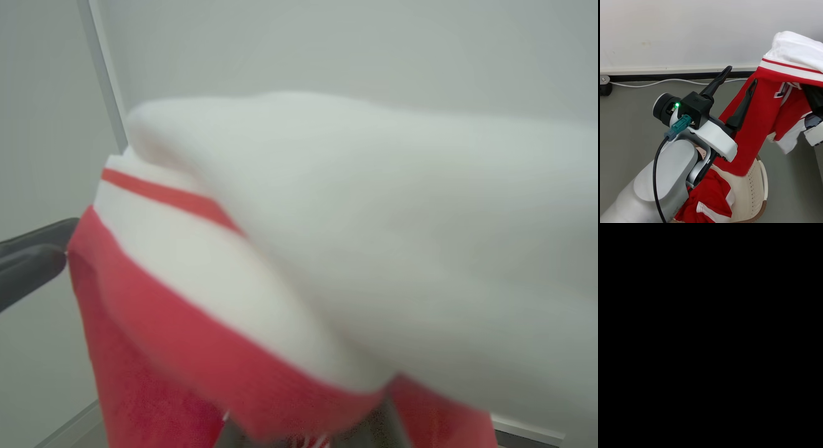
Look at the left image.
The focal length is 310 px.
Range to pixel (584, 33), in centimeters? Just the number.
35.4
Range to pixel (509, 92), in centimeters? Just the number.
41.4
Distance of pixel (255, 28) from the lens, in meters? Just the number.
0.583
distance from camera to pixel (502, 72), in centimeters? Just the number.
41.1
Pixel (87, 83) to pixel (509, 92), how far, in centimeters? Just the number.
75.5
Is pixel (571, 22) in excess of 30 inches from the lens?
No
